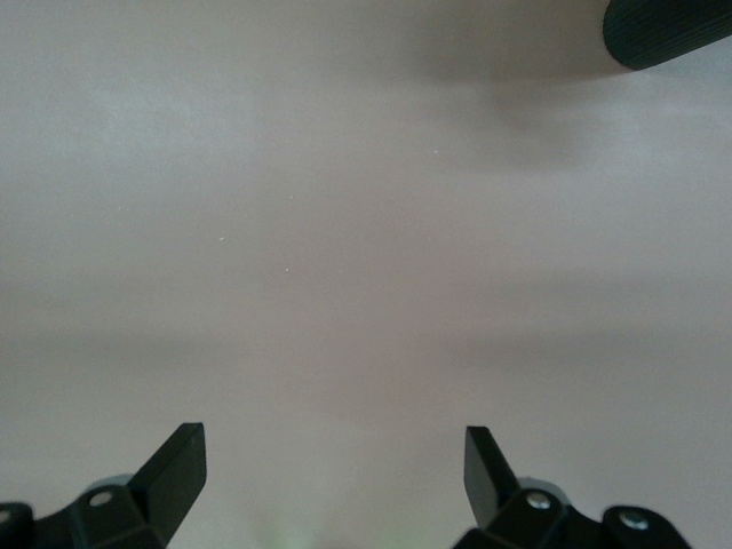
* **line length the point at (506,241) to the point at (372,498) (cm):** 41
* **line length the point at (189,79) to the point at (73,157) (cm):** 17
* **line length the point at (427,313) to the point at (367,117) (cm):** 26
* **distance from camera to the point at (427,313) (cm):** 58
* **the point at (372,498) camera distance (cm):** 63
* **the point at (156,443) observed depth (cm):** 62
